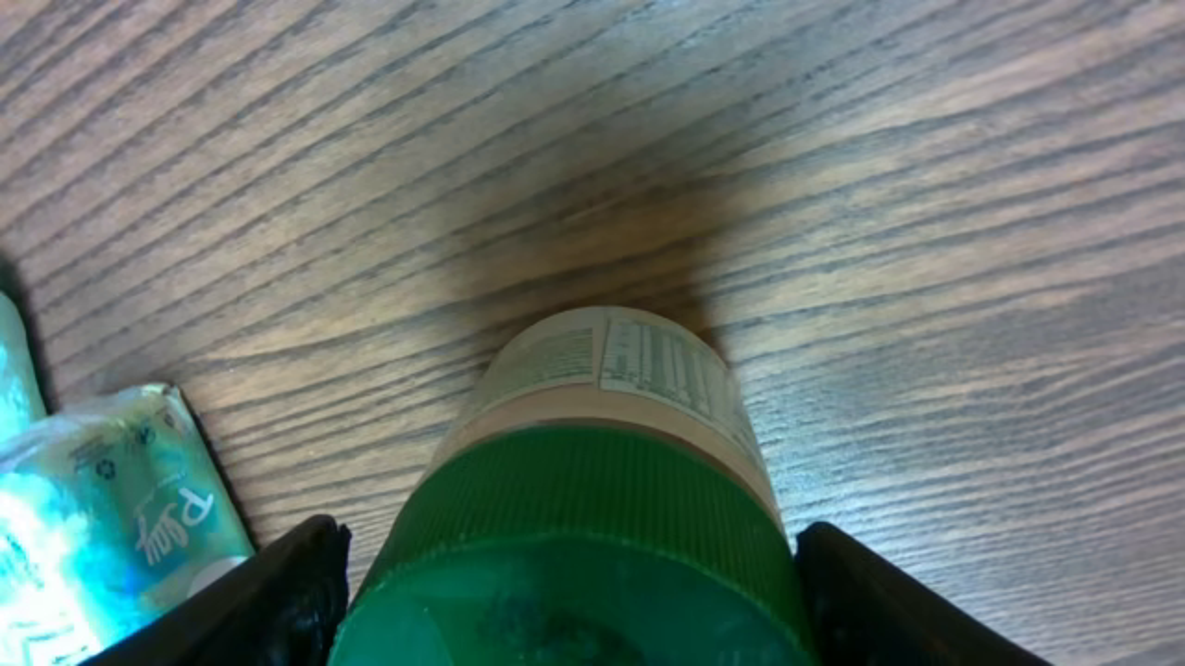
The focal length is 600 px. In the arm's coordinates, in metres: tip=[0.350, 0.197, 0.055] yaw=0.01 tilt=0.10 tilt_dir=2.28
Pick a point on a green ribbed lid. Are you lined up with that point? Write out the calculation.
Green ribbed lid: at (582, 552)
Spot straight below the gripper: (604, 386)
Gap right in the picture ≈ 0.001 m
Gap up in the picture ≈ 0.018 m, ignoring height (the point only appears below the landing spot because of the viewpoint)
Picture right, in the arm's axes = (cos(yaw), sin(yaw)) = (cos(0.01), sin(0.01)) = (1.000, 0.010)
Picture up, in the arm's axes = (-sin(yaw), cos(yaw)) = (-0.010, 1.000)
Move = gap right × picture right + gap up × picture up = 0.001 × (1.000, 0.010) + 0.018 × (-0.010, 1.000) = (0.001, 0.018) m
Goal = tip + move = (0.350, 0.197) + (0.001, 0.018) = (0.351, 0.215) m
Distance to move = √(0.001² + 0.018²) = 0.018 m
Lined up (within 0.02 m)? 0.018 < 0.02, so yes
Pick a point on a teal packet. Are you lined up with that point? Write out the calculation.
Teal packet: at (121, 526)
Spot straight below the gripper: (604, 386)
Gap right in the picture ≈ -0.108 m
Gap up in the picture ≈ -0.023 m
Picture right, in the arm's axes = (cos(yaw), sin(yaw)) = (cos(0.01), sin(0.01)) = (1.000, 0.010)
Picture up, in the arm's axes = (-sin(yaw), cos(yaw)) = (-0.010, 1.000)
Move = gap right × picture right + gap up × picture up = -0.108 × (1.000, 0.010) + (-0.023) × (-0.010, 1.000) = (-0.108, -0.024) m
Goal = tip + move = (0.350, 0.197) + (-0.108, -0.024) = (0.242, 0.173) m
Distance to move = √((-0.108)² + (-0.024)²) = 0.111 m
Lined up (within 0.02 m)? 0.111 ≥ 0.02, so no
